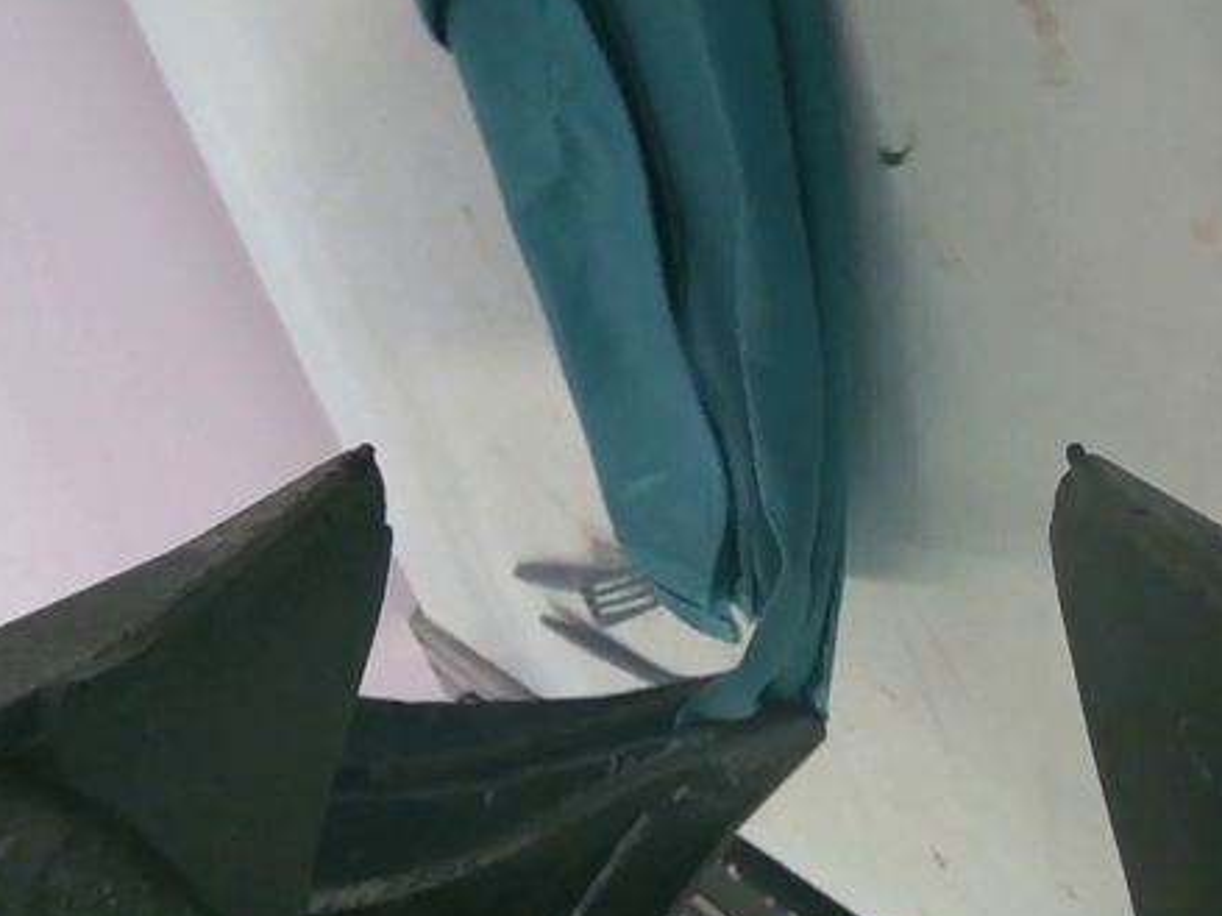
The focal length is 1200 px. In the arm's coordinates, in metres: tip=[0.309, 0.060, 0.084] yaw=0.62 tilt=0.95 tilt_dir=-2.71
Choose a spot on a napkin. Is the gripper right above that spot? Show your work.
Napkin: pixel (655, 162)
Spot straight below the gripper: (1113, 247)
Error right in the image: about -0.111 m
Error up in the image: about -0.042 m, ignoring height (the point only appears above the landing spot because of the viewpoint)
Image right, in the arm's axes = (cos(yaw), sin(yaw)) = (cos(0.62), sin(0.62)) = (0.814, 0.581)
Image up, in the arm's axes = (-sin(yaw), cos(yaw)) = (-0.581, 0.814)
Move = error right * image right + error up * image up = -0.111 * (0.814, 0.581) + (-0.042) * (-0.581, 0.814) = (-0.066, -0.099) m
New position = tip + move = (0.309, 0.060) + (-0.066, -0.099) = (0.243, -0.039) m
Distance to move = sqrt((-0.066)^2 + (-0.099)^2) = 0.119 m
Lined up (within 0.02 m)? 0.119 >= 0.02, so no
